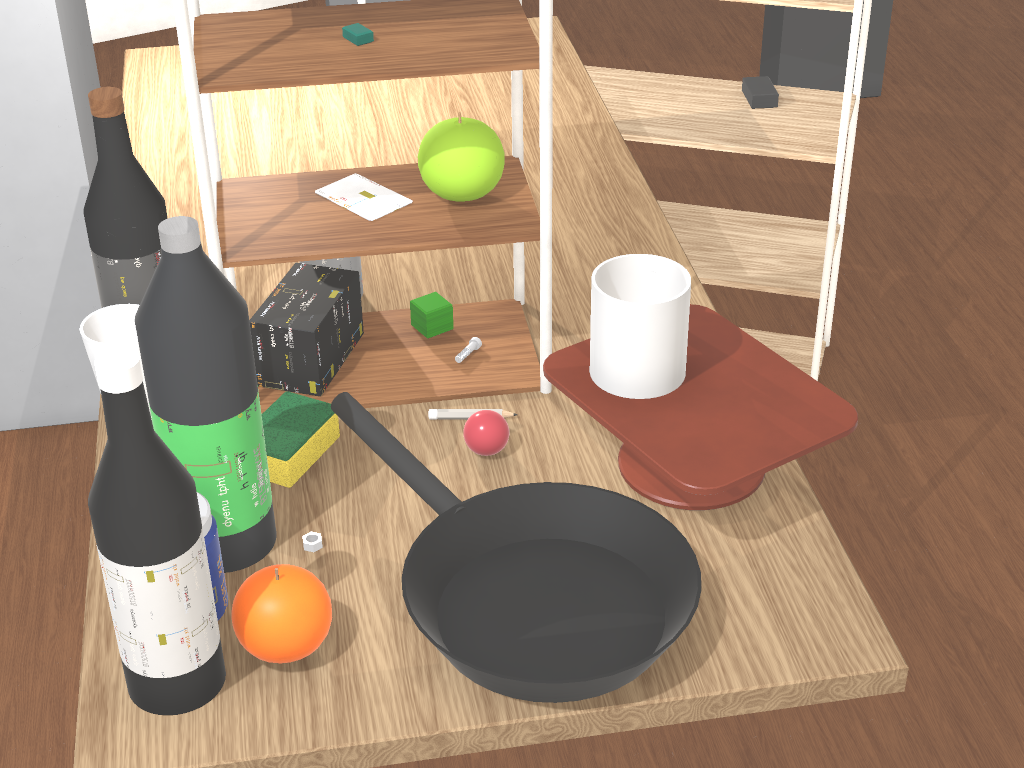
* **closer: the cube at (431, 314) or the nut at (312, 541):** The nut
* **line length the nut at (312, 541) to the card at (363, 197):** 0.35 m
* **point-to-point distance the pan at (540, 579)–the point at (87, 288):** 1.62 m
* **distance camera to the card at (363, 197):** 1.50 m
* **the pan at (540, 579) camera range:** 1.31 m
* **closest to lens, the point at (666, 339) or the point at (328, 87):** The point at (666, 339)
